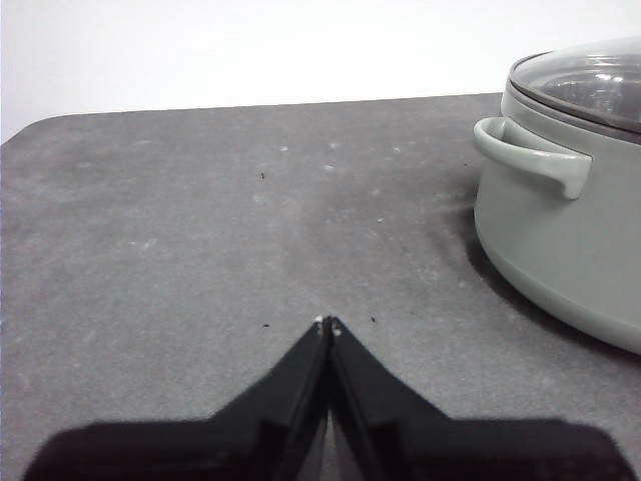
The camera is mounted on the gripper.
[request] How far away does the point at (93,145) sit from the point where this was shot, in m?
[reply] Approx. 0.590m
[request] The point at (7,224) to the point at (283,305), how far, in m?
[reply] Approx. 0.286m
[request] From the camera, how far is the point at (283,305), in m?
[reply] Approx. 0.320m
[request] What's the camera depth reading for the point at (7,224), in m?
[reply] Approx. 0.418m
